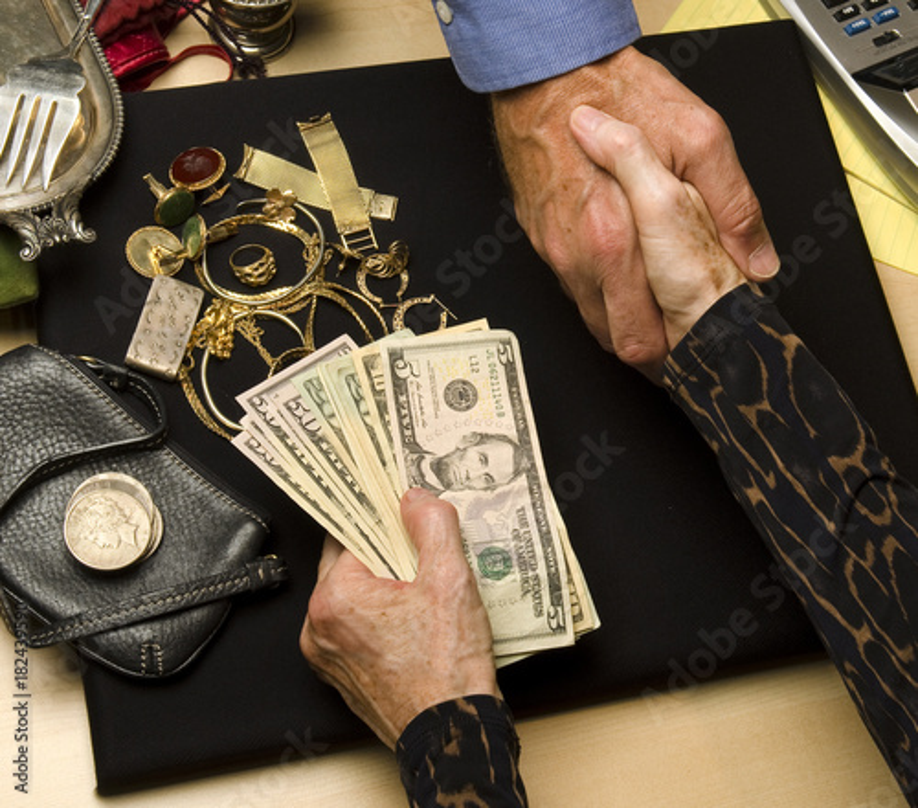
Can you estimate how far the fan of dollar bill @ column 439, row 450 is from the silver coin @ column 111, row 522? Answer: 0.149 meters
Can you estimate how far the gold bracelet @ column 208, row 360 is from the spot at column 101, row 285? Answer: 0.061 meters
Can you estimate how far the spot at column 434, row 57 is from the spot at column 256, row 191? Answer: 0.129 meters
